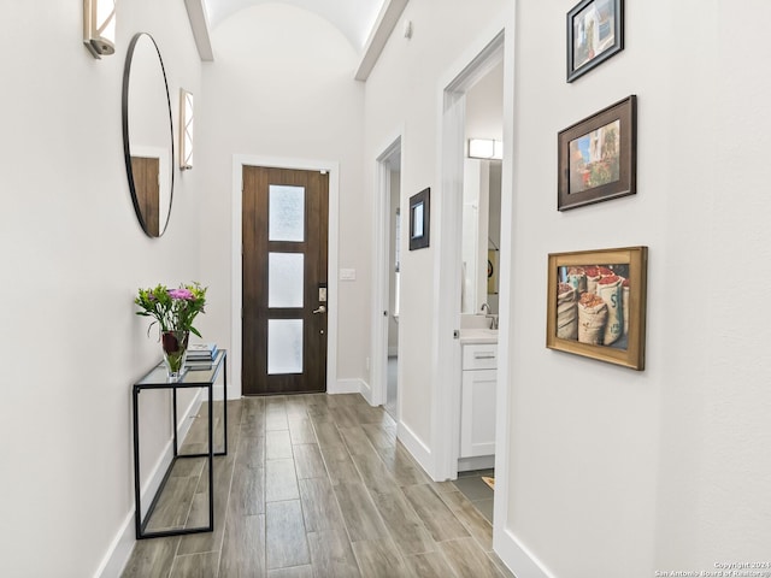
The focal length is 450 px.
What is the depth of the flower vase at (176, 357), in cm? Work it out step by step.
Endpoints: (175, 330), (170, 378)
Real size ≈ 22.2 cm
Size in the image = √((175 − 170)² + (378 − 330)²) = 48 px
Distance = focal length × real size / size in the image = 450 × 22.2 / 48 = 208.1 cm
